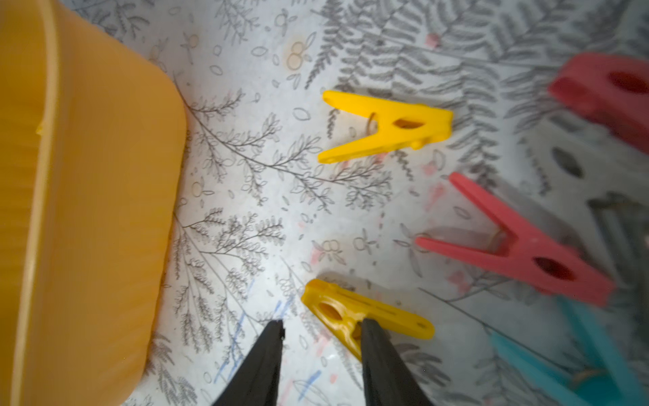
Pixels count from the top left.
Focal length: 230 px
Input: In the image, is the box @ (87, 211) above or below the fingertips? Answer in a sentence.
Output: The box @ (87, 211) appears above the fingertips in the image.
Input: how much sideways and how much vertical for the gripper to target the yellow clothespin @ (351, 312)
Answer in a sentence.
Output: Move the gripper 1.2 centimeters to the right and 0.3 centimeters up.
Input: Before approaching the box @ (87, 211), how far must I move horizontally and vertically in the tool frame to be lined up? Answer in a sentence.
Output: The in-plane displacement from the gripper axis to the box @ (87, 211) amounts to 10.1 centimeters to the left and 4.1 centimeters up.
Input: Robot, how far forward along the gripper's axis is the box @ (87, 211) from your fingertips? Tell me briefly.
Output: Close to 2.3 centimeters.
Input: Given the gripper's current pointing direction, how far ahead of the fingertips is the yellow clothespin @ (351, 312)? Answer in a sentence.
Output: It's 0.7 centimeters.
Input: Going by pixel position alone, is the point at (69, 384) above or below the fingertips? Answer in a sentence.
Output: In the photo, the point at (69, 384) is below the fingertips.
